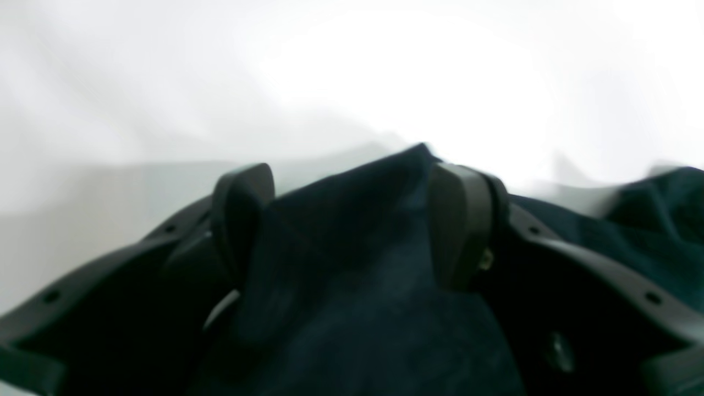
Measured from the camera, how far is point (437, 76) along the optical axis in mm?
136

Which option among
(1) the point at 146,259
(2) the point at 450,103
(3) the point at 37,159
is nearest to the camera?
(1) the point at 146,259

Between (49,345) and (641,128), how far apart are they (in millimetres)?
254

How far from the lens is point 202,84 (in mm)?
108

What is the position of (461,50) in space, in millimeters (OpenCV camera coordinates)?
(49, -71, 140)

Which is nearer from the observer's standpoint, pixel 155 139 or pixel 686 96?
pixel 155 139

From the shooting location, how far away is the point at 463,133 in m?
0.138

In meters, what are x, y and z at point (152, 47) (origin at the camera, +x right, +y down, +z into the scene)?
(-0.072, -0.054, 0.104)

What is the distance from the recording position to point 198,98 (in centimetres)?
10.7

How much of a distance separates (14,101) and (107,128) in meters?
0.027

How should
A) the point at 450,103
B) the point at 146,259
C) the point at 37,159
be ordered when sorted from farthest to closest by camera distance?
the point at 450,103, the point at 37,159, the point at 146,259

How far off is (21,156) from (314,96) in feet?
0.315

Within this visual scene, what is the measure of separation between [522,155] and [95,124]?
17.5 centimetres

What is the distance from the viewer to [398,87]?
0.130m

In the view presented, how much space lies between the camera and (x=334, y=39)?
0.404ft

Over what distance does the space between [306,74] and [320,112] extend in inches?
0.63

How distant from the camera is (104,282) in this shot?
0.055 meters

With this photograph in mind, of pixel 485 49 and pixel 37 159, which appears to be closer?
pixel 37 159

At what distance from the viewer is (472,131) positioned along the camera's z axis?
14.0 cm

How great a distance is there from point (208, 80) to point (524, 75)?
0.145m

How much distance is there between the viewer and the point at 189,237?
0.072 meters

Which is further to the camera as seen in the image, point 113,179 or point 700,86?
point 700,86

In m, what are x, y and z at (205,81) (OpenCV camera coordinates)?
(-0.055, -0.044, 0.108)
